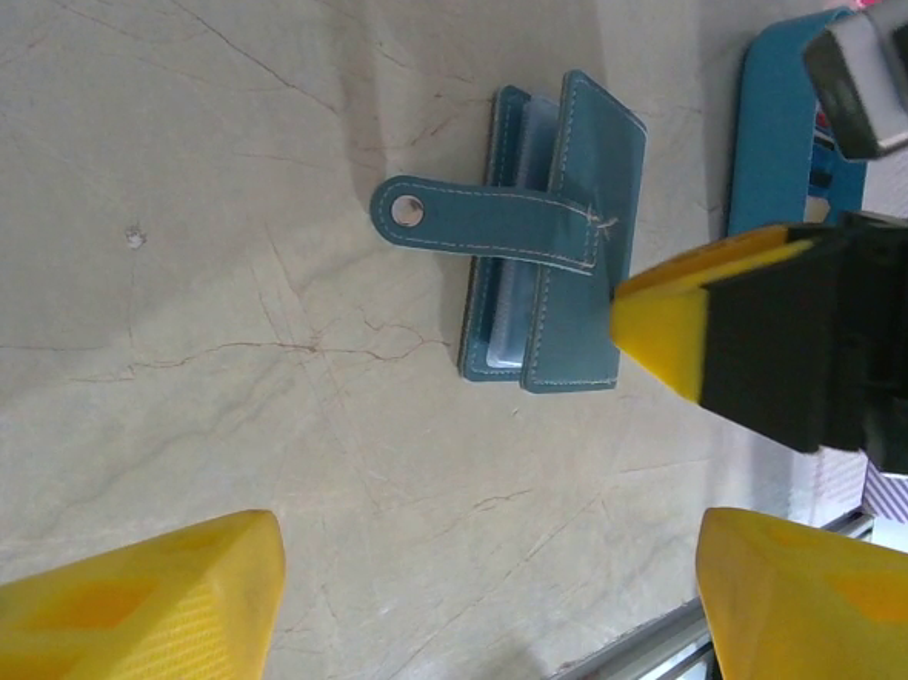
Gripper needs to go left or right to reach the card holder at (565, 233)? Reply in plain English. Easy: right.
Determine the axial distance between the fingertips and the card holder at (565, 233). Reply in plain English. 4.5 in more.
